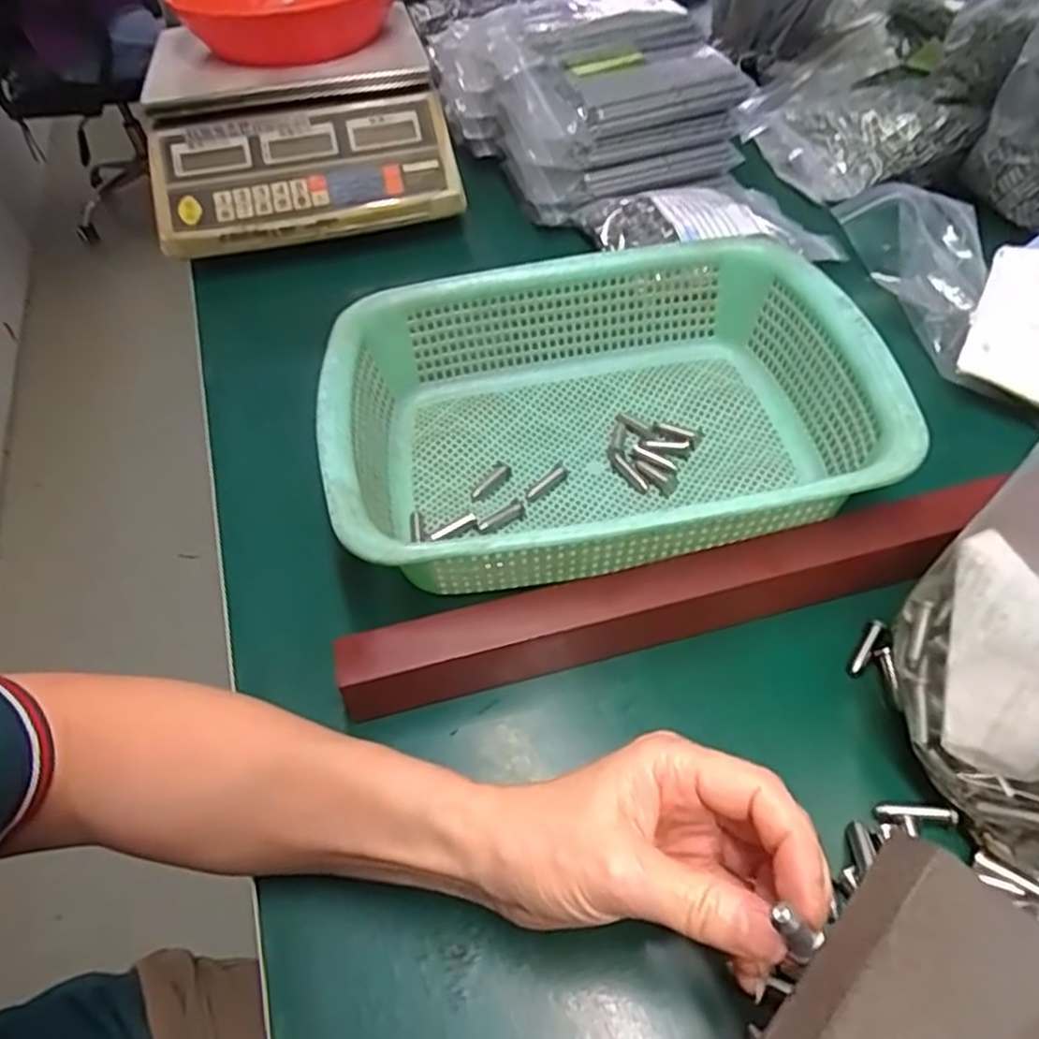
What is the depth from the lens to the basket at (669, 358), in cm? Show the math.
Edge pixels: (319, 469), (901, 369)
True size across the view ≈ 34.9 cm
Apparent size = √((901 - 319)² + (469 - 369)²) = 591 px
Focal length ≈ 710 px
Depth = focal length × true size / apparent size = 710 × 34.9 / 591 = 41.9 cm
